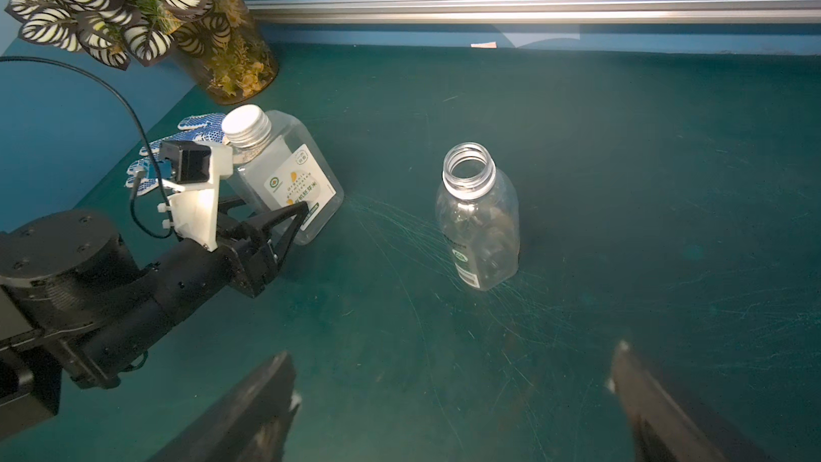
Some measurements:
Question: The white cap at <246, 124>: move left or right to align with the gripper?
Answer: right

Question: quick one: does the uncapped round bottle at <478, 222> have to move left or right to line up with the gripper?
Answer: left

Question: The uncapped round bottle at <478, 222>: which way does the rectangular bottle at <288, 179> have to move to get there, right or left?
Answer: right

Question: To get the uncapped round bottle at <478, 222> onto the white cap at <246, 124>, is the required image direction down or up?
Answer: up

